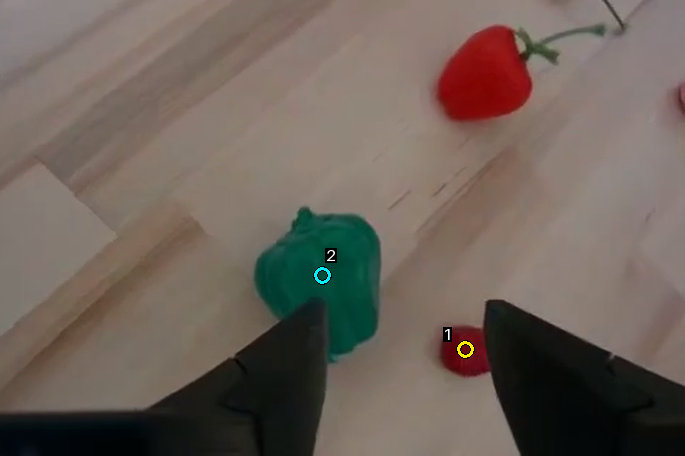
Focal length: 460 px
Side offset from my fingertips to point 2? 26mm left
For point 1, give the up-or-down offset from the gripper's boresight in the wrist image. 60mm down
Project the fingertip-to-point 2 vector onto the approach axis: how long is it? about 54mm
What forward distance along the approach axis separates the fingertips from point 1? about 82mm
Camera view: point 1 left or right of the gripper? right
